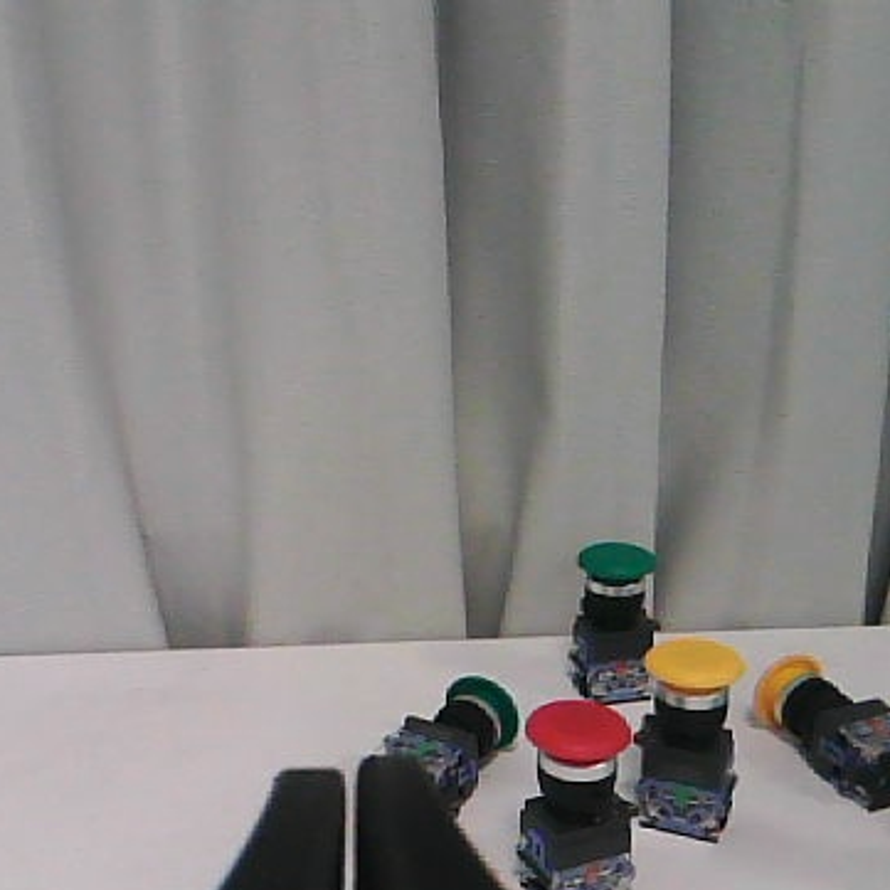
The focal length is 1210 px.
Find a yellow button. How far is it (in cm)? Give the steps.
Position in the image: (689, 664)
Endpoints: (647, 666), (743, 666)
Apparent span = 743 - 647 = 96 px
True span ~ 3.7 cm
Distance from the camera = focal length * true span / apparent span = 1210 * 3.7 / 96 = 46.6 cm
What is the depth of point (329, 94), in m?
0.560
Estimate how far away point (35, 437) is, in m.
0.622
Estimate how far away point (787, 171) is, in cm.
57.6
